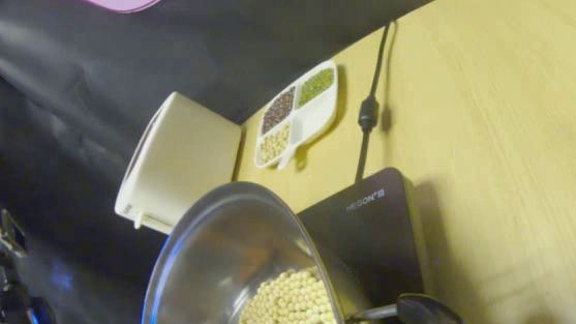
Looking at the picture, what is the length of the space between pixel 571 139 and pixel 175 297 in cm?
36.6

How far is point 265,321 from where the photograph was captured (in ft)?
0.77

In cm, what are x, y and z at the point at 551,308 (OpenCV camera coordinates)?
(14.5, 9.7, 12.7)

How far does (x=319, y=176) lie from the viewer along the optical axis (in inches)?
14.48

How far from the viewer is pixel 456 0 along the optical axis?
0.37 meters

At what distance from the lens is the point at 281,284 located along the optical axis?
23.7cm

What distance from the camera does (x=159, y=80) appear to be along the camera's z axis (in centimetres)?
56.7

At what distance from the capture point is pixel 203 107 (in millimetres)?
582

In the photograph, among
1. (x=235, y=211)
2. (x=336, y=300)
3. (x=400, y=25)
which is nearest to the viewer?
(x=336, y=300)

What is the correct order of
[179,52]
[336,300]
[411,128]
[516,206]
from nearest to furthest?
1. [336,300]
2. [516,206]
3. [411,128]
4. [179,52]

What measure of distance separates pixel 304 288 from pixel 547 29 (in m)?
0.34

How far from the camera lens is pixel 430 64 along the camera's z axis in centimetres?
32.9

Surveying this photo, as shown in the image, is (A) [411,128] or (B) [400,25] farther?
(B) [400,25]

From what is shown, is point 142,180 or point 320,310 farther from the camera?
point 142,180

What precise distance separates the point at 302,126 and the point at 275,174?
79 millimetres

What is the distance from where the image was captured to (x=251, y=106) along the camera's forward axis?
61.0 centimetres

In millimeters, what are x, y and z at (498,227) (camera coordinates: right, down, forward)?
(138, 48, 183)

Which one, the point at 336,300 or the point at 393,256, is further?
the point at 393,256

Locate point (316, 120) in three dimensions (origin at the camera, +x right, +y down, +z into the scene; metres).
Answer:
(0.034, -0.057, 0.408)

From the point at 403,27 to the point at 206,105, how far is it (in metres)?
0.37

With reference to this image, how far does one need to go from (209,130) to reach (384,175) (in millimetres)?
398

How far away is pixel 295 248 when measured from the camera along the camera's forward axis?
0.23 meters

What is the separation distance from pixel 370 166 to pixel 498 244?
15.9cm
